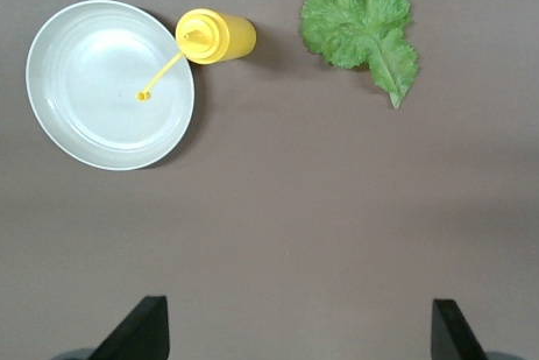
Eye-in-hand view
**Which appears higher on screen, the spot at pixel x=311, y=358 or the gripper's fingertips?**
the gripper's fingertips

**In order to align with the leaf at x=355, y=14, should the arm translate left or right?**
right

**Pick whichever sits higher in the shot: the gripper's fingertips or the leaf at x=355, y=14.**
the leaf at x=355, y=14

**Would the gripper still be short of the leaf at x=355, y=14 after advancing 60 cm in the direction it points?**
no

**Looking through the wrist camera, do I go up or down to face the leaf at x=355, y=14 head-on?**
up

